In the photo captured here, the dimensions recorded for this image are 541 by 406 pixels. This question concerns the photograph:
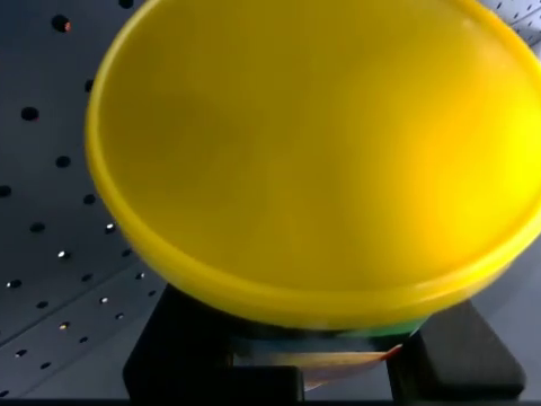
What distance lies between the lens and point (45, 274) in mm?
203

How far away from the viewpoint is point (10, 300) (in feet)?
0.649

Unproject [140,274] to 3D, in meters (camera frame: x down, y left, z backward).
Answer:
(0.049, 0.088, -0.246)

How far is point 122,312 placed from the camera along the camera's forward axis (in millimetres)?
249

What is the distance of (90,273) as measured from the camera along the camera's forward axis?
0.222m

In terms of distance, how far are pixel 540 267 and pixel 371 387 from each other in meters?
0.149

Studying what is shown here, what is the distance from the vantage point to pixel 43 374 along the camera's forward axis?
0.231 metres

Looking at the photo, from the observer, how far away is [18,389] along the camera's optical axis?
22.8 cm

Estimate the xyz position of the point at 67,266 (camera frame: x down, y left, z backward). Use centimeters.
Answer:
(3.7, 11.7, -20.8)

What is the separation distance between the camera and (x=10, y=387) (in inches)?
8.80

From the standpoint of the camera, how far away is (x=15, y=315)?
0.204m

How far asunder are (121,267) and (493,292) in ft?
0.800

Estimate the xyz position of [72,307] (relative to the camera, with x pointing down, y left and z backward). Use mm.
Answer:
(65, 122, -223)

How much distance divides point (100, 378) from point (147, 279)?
0.066m

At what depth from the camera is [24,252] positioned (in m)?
0.186

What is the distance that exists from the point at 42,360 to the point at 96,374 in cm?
3.5
